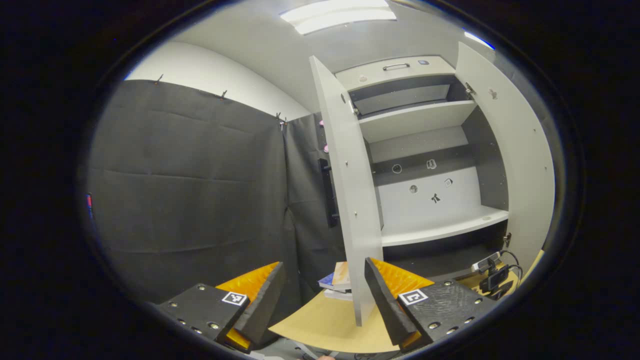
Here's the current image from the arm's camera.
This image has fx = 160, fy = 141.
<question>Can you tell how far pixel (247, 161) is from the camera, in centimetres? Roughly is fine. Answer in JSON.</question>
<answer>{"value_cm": 98}</answer>
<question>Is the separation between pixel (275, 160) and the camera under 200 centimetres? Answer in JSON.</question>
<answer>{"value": true}</answer>
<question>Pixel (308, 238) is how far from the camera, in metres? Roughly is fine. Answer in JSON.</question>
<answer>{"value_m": 1.15}</answer>
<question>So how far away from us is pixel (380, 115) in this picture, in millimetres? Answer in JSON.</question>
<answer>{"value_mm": 504}</answer>
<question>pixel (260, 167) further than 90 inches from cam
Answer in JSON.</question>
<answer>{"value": false}</answer>
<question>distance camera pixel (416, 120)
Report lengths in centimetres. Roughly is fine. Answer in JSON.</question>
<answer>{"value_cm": 51}</answer>
